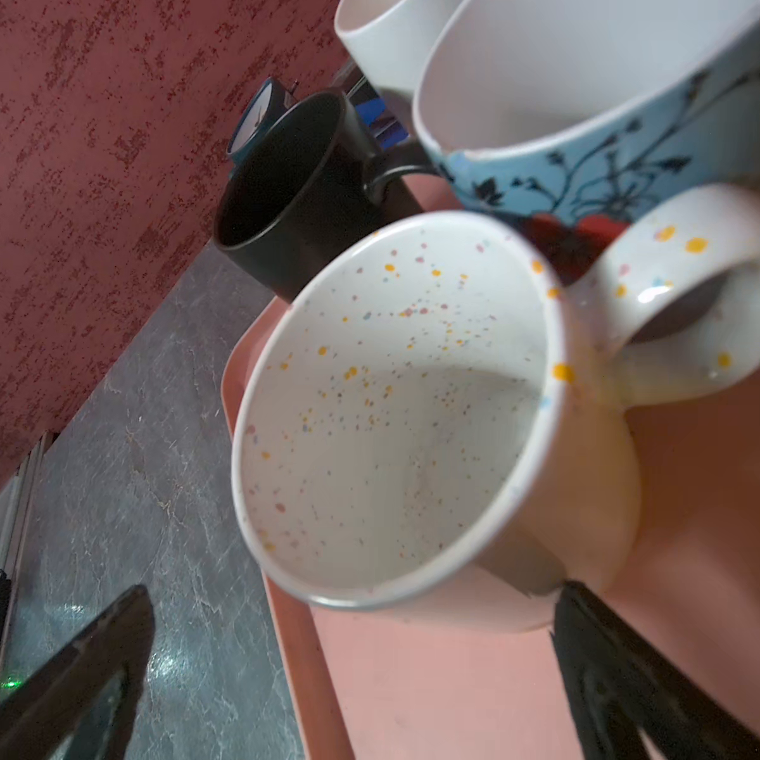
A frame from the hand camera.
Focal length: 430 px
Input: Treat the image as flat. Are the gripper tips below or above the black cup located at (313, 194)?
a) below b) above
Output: a
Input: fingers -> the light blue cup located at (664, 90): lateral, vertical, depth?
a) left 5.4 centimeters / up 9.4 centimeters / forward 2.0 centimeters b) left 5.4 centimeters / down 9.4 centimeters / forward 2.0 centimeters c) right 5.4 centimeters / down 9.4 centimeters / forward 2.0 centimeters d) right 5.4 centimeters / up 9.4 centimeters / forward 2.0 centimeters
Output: d
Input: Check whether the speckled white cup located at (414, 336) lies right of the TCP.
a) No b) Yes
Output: b
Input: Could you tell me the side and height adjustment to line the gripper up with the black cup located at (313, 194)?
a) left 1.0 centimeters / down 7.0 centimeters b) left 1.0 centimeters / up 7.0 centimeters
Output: b
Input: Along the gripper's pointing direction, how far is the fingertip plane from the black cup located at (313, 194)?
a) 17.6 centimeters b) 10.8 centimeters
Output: b
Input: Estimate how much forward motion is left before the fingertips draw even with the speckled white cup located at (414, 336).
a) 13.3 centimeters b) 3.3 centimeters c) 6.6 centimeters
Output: c
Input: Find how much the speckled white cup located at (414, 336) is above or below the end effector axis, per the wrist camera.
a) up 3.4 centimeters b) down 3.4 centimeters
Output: a
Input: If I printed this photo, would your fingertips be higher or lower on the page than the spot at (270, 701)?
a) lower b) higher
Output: b
